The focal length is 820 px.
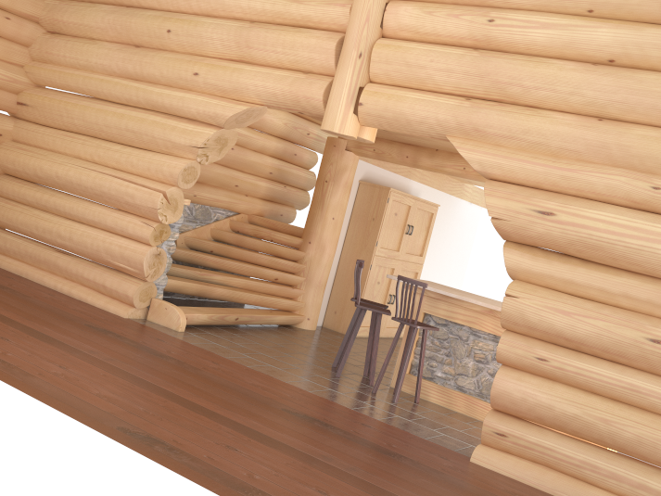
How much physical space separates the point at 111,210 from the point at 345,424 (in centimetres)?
440

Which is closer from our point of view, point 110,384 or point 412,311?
point 110,384

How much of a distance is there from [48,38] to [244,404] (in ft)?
21.1

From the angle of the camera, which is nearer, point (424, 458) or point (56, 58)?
point (424, 458)

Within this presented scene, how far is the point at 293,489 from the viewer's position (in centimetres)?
536

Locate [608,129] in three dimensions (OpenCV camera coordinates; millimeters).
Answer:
(2382, -1016, 6943)

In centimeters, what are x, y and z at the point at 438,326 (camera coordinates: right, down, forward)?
(125, 91, 946)

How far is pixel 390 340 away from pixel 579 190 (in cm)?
690

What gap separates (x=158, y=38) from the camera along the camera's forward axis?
32.7 ft

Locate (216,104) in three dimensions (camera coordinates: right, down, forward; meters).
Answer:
(-1.29, -1.63, 9.33)

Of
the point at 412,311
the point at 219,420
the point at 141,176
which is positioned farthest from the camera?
the point at 141,176

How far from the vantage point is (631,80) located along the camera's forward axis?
687 cm

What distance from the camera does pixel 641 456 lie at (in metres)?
6.56

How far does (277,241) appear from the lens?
1262 centimetres

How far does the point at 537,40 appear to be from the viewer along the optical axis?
7.44 meters

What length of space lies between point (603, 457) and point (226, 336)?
16.3 ft

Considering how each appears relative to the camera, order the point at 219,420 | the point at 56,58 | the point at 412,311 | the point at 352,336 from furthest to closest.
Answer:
the point at 56,58
the point at 352,336
the point at 412,311
the point at 219,420

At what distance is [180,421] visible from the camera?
20.4 ft

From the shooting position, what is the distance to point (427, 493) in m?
5.99

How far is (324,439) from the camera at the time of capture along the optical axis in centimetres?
671

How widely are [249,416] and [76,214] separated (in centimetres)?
469

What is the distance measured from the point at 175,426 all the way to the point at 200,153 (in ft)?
14.0
